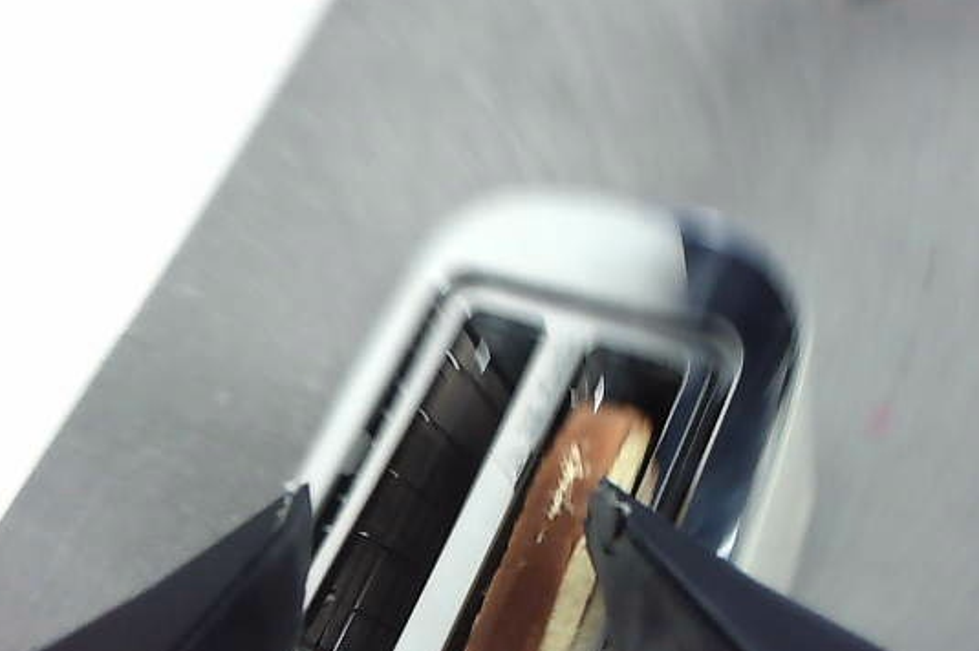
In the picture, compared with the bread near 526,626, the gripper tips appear higher.
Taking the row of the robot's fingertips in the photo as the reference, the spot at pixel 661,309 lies above it.
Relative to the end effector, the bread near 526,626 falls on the right.
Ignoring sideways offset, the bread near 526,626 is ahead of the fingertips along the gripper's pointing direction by 5.8 centimeters.
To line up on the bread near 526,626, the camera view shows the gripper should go down.
